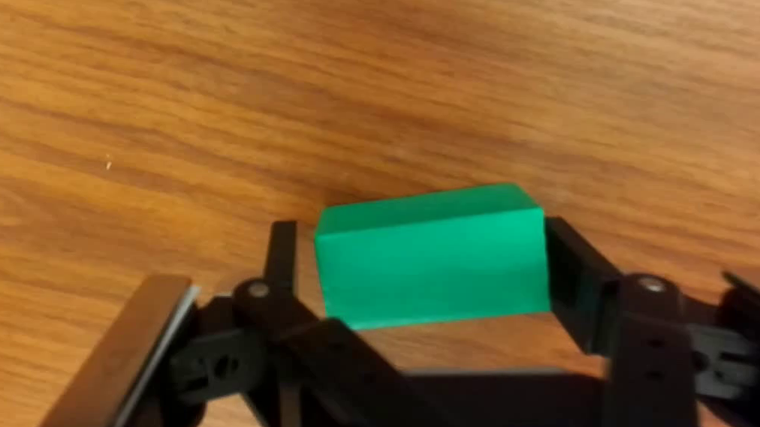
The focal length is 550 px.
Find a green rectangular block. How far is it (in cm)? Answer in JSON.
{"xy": [433, 270], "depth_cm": 14.7}
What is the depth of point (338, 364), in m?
0.088
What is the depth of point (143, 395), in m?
0.088
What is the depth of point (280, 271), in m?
0.129
